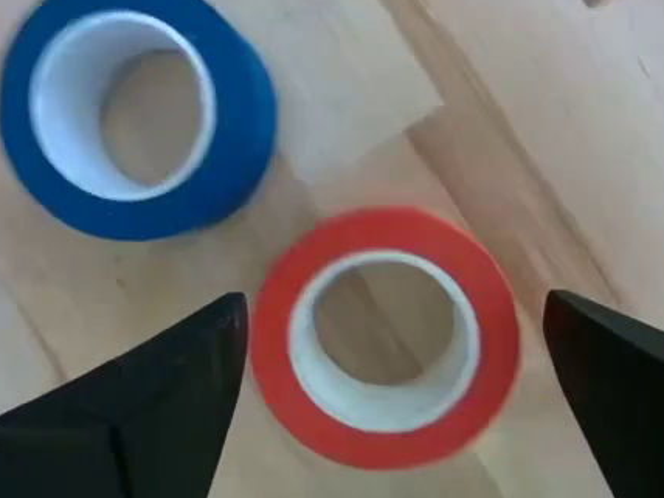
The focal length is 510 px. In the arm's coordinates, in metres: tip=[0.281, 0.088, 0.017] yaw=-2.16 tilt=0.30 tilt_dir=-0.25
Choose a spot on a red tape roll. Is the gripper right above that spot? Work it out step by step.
Red tape roll: at (376, 427)
Going straight down, the gripper lands at: (412, 292)
Error right in the picture ≈ -0.007 m
Error up in the picture ≈ -0.023 m
Picture right, in the arm's axes = (cos(yaw), sin(yaw)) = (cos(-2.16), sin(-2.16)) = (-0.556, -0.831)
Picture up, in the arm's axes = (-sin(yaw), cos(yaw)) = (0.831, -0.556)
Move = error right * picture right + error up * picture up = -0.007 * (-0.556, -0.831) + (-0.023) * (0.831, -0.556) = (-0.015, 0.019) m
Target = tip + move = (0.281, 0.088) + (-0.015, 0.019) = (0.266, 0.107) m
Length of the move = sqrt((-0.015)^2 + 0.019^2) = 0.024 m
Lined up (within 0.02 m)? 0.024 >= 0.02, so no
